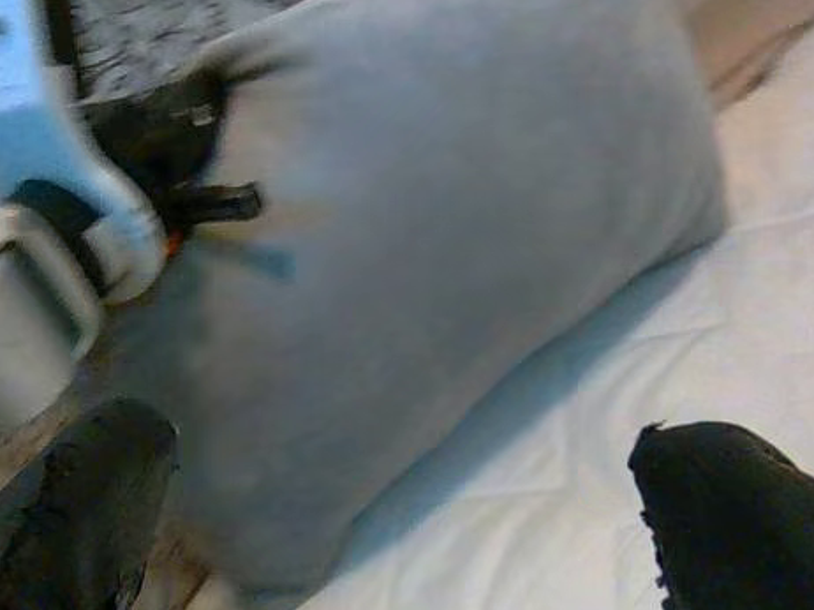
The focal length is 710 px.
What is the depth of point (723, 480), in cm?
8.2
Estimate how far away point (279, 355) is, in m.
0.303
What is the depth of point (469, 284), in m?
0.331
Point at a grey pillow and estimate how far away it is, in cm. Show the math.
Position in the image: (476, 145)
Edges: (227, 35), (516, 363)
Size in pixels = √((516 - 227)² + (363 - 35)²) = 437 px
True size ≈ 20.5 cm
Distance = focal length × true size / size in pixels = 710 × 20.5 / 437 = 33.3 cm
